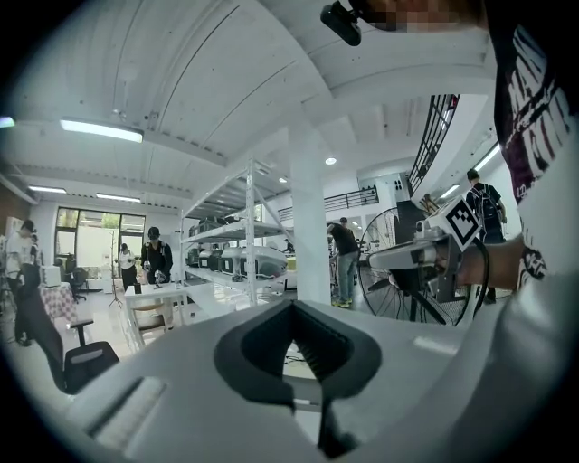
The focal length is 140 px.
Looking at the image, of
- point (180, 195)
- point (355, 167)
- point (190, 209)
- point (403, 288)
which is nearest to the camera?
point (403, 288)

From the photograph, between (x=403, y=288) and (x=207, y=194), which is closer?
(x=403, y=288)

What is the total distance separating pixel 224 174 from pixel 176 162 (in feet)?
3.303

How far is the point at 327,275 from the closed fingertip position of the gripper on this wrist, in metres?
1.160

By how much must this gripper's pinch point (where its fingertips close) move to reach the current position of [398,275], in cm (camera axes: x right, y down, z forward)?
(18.0, 2.3, 8.7)

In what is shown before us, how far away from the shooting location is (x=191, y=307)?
83.48 inches

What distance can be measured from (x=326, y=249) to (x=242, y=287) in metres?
0.758

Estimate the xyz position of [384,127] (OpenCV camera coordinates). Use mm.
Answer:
(3770, -4237, 4024)

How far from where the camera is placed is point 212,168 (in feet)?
7.890

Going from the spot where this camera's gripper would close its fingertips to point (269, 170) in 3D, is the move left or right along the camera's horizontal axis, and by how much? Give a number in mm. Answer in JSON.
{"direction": "left", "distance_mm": 188}

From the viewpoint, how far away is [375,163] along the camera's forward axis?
6385 millimetres

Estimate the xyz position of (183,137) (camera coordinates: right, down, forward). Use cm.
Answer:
(-161.0, -140.8, 147.2)

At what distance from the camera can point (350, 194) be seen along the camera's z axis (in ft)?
22.082

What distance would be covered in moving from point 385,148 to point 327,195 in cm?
383.8

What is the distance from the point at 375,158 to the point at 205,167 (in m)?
7.672

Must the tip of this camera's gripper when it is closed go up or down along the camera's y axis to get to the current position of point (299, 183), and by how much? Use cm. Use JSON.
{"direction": "up", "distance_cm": 49.4}

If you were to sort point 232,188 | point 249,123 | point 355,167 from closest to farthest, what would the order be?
point 232,188, point 249,123, point 355,167

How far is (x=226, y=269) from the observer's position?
122.1 cm

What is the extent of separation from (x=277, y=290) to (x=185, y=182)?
3.433m

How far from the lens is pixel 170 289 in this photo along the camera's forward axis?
1389mm

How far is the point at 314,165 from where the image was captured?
47.09 inches

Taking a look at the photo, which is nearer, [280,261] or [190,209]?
[280,261]

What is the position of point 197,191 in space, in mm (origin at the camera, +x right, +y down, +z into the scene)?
(-2579, -1129, 3255)

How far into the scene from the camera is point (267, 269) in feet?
3.233

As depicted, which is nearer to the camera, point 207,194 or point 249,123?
point 207,194

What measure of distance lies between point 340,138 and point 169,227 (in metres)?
7.560

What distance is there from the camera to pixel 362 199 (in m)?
6.763
